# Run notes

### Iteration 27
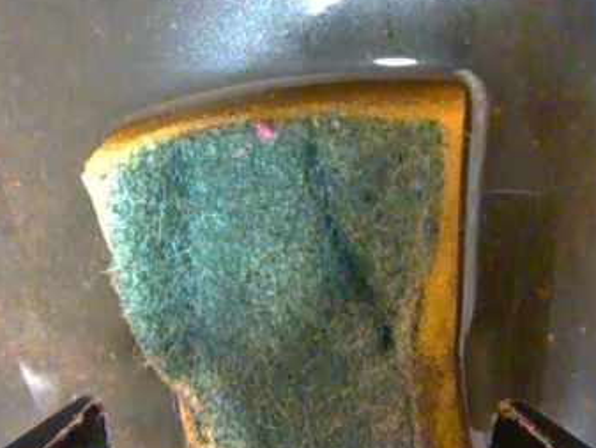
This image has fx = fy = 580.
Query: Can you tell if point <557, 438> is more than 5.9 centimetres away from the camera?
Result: Yes.
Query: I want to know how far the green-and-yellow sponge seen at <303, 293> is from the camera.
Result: 7.9 centimetres.
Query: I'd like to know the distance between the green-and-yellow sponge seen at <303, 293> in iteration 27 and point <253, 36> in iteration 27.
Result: 4.1 centimetres.
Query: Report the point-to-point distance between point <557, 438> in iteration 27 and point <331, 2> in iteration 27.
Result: 7.0 centimetres.

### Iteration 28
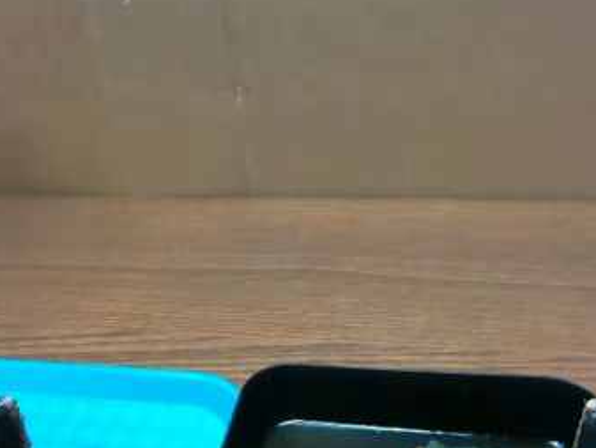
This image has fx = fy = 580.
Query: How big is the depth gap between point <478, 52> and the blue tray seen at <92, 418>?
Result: 19.7 centimetres.

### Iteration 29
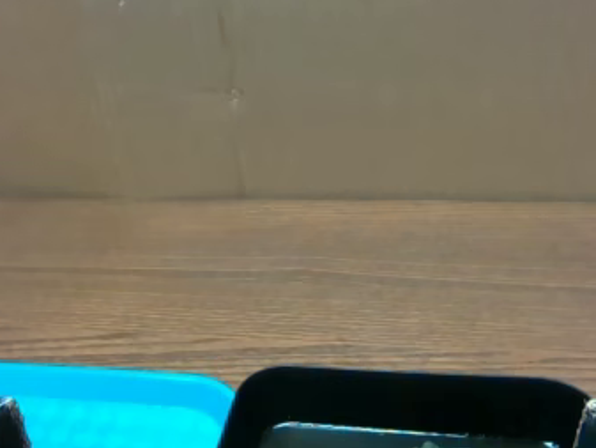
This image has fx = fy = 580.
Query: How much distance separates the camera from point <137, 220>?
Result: 62.8 centimetres.
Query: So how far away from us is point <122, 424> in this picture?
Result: 34.9 centimetres.
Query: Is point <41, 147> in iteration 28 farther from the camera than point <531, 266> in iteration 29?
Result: Yes.
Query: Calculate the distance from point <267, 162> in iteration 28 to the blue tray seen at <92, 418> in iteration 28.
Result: 35.6 centimetres.
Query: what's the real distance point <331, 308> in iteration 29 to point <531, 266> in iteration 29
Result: 17.9 centimetres.
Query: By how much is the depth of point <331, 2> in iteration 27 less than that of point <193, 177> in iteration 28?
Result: 57.6 centimetres.
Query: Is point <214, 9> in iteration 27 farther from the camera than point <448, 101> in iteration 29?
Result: No.
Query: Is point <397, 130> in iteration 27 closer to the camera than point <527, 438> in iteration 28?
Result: Yes.
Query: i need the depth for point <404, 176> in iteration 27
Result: 7.7 centimetres.
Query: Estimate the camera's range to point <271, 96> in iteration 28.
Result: 60.3 centimetres.
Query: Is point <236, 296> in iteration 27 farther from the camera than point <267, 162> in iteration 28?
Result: No.
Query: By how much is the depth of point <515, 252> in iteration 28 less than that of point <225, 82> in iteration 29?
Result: 9.1 centimetres.
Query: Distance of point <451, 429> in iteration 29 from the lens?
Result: 32.2 centimetres.
